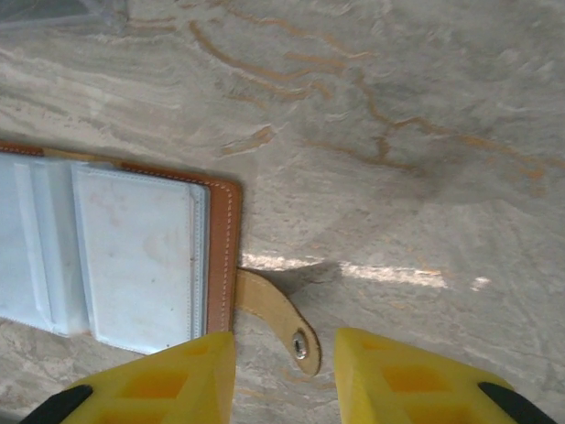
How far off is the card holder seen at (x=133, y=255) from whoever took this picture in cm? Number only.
16.4

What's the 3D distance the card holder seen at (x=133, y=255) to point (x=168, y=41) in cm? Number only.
9.4

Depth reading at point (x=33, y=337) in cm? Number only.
22.0

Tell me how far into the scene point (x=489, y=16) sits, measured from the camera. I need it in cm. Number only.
11.2

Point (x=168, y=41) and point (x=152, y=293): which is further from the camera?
point (x=152, y=293)

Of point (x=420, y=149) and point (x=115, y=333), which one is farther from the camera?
point (x=115, y=333)

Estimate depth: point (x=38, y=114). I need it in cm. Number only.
16.8

